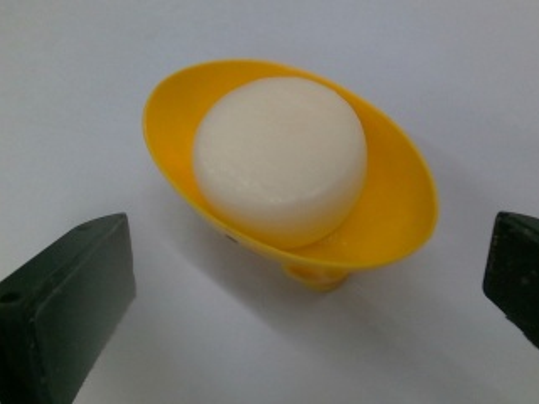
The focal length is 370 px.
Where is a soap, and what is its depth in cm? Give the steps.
Position in the image: (280, 147)
Endpoints: (204, 119), (358, 196)
Span in pixels = sqrt((358 - 204)^2 + (196 - 119)^2) = 172 px
Actual span: about 6.9 cm
Distance = focal length * actual span / span in pixels = 370 * 6.9 / 172 = 14.8 cm
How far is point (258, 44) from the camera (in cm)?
24.9
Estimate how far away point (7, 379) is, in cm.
5.9
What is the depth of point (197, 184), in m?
0.142
